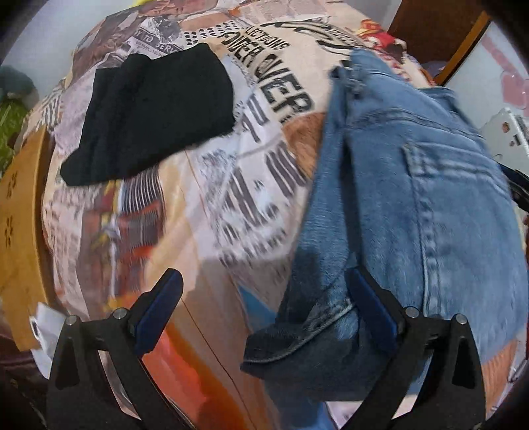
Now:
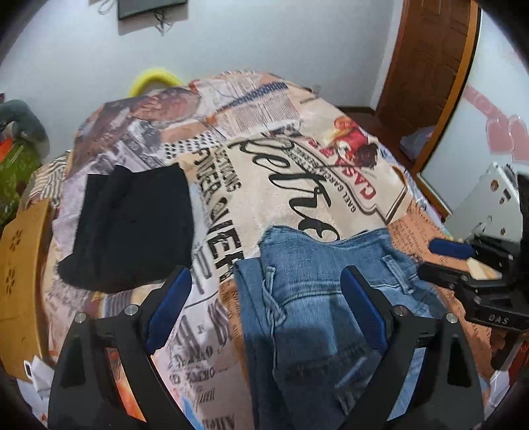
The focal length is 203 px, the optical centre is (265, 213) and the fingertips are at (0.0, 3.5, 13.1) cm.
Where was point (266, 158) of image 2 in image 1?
[308, 30]
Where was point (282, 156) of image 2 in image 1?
[322, 32]
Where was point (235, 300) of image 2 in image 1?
[302, 143]
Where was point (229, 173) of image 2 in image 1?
[271, 39]
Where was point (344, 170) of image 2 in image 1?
[381, 54]
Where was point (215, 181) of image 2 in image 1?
[255, 47]
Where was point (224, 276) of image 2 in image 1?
[287, 117]
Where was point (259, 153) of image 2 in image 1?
[299, 27]
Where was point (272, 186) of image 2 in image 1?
[321, 48]
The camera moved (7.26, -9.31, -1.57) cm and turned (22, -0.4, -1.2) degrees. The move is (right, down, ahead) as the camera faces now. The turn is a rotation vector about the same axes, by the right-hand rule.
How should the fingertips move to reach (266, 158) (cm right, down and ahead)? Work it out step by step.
Match in image 1: (308, 30)
Lens distortion: too large to triangulate
Depth ≈ 32.0 cm
Right of the camera ≈ 0.2 cm
Down from the camera ≈ -8.9 cm
From the fingertips = (right, down, depth) - fingertips = (0.2, -8.9, 32.0) - (0.0, 3.5, 13.1) = (0.2, -12.4, 18.9) cm
Between the fingers? no
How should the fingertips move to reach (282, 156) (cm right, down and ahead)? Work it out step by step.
Match in image 1: (322, 32)
Lens distortion: too large to triangulate
Depth ≈ 32.6 cm
Right of the camera ≈ 2.8 cm
Down from the camera ≈ -9.4 cm
From the fingertips = (right, down, depth) - fingertips = (2.8, -9.4, 32.6) - (0.0, 3.5, 13.1) = (2.8, -12.9, 19.5) cm
Between the fingers? no
